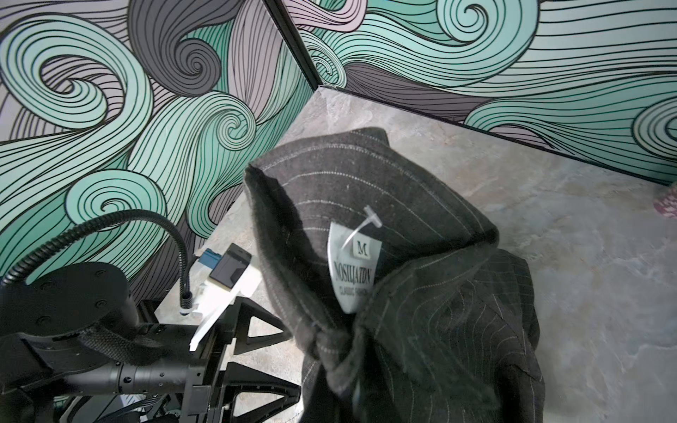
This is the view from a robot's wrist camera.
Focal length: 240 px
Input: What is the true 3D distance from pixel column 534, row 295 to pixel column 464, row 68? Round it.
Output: approximately 14 in
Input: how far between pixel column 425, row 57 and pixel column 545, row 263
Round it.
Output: approximately 15 in
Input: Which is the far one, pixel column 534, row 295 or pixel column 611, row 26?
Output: pixel column 534, row 295
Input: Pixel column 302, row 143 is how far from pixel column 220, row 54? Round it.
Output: approximately 23 in
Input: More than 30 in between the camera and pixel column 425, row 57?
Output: no
